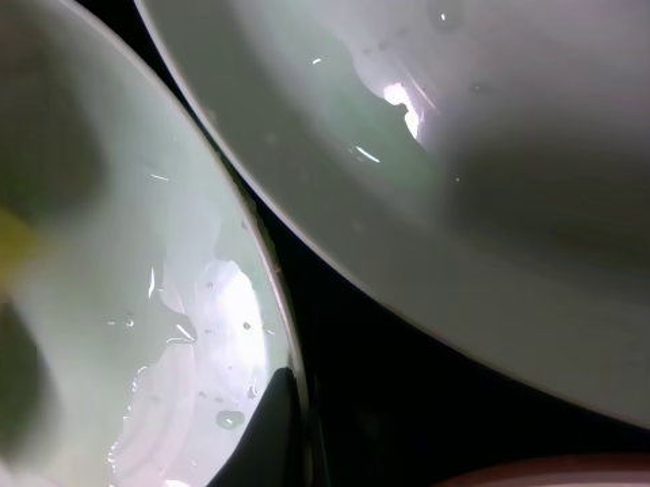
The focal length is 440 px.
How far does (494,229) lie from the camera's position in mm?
81

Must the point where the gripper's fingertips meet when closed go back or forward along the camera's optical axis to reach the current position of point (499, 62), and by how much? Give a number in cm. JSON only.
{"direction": "back", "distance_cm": 2.3}

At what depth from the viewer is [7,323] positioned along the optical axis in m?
0.127

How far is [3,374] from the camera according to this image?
5.19 inches

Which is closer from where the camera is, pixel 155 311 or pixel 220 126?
pixel 220 126

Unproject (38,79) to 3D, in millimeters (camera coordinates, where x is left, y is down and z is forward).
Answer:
(71, -41, 103)

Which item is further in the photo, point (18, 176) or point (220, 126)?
point (18, 176)

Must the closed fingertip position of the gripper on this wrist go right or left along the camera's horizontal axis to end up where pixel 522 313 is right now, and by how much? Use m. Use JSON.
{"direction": "right", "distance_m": 0.042}

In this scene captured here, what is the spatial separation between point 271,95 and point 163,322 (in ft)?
0.219

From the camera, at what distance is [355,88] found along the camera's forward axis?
80 mm

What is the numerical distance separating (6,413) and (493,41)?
0.170m

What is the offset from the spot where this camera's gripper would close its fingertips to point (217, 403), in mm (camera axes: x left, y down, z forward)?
(21, 7, 18)

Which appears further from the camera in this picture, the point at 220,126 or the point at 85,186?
the point at 85,186

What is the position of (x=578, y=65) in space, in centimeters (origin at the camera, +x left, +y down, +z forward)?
(-3.8, -2.7, 6.9)

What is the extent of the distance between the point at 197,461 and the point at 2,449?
7.6 cm

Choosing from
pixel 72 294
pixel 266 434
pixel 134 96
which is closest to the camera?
pixel 266 434

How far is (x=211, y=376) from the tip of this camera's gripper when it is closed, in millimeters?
28

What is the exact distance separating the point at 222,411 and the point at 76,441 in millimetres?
58

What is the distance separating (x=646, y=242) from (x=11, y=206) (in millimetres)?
147

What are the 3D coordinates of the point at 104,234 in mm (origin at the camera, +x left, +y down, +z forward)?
(59, -2, 113)

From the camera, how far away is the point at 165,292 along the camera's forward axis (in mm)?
111

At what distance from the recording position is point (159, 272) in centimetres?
11.1

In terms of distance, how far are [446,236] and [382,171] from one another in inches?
0.66

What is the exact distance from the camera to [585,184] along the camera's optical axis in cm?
7.5

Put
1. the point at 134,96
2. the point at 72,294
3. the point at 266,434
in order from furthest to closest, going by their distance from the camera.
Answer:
the point at 72,294
the point at 134,96
the point at 266,434

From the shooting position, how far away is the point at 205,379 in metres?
0.113

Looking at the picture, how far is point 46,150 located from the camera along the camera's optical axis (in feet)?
0.360
